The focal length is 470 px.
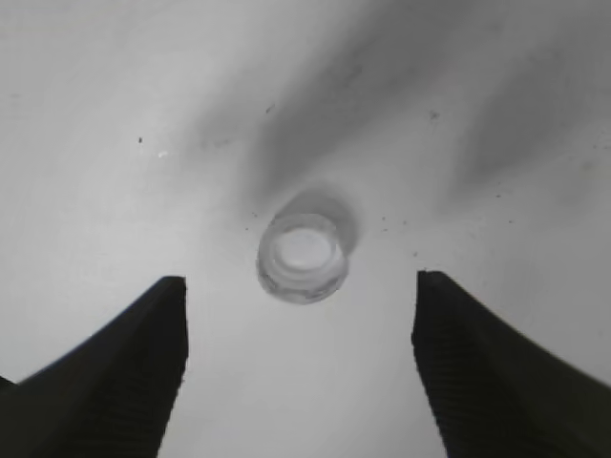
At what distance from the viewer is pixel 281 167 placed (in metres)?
0.152

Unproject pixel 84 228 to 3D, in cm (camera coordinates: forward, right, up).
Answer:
(16.6, -7.9, -0.6)

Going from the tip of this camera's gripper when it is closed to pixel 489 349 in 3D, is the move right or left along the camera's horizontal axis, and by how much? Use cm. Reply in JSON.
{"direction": "right", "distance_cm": 3.3}

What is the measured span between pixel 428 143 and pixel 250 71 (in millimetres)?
58

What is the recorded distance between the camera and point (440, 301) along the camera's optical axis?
0.101 metres

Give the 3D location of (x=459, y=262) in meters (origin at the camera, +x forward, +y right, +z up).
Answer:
(0.163, 0.053, -0.018)

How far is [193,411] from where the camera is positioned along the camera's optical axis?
0.203 meters

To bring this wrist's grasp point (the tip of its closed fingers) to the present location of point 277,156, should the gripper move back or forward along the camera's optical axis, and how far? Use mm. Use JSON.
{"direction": "forward", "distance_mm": 29}

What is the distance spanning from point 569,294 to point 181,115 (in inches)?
5.70

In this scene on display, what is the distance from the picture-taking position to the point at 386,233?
16.0 centimetres

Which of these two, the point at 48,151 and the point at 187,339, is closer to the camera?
the point at 187,339

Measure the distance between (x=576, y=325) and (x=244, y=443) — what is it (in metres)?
0.145

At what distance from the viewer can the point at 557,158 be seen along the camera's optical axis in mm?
145

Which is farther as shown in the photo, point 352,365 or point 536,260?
point 352,365

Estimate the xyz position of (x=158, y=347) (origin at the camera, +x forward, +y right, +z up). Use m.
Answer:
(0.098, -0.031, -0.028)

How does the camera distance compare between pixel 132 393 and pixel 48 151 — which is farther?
pixel 48 151

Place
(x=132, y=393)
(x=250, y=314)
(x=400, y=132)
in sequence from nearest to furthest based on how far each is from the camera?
(x=132, y=393) → (x=400, y=132) → (x=250, y=314)

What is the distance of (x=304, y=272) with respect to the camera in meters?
0.168

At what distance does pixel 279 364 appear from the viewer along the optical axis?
18.9 cm

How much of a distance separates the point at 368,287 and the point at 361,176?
0.142 ft

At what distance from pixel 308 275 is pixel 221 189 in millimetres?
44

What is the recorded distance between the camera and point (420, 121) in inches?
5.61

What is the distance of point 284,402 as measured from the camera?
7.77 inches

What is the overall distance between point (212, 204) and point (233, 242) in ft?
0.052

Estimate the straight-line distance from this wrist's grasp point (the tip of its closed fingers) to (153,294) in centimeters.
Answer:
3.8

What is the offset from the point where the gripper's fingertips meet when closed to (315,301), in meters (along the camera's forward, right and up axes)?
(0.053, 0.004, -0.008)

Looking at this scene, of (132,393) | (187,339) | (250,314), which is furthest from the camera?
(250,314)
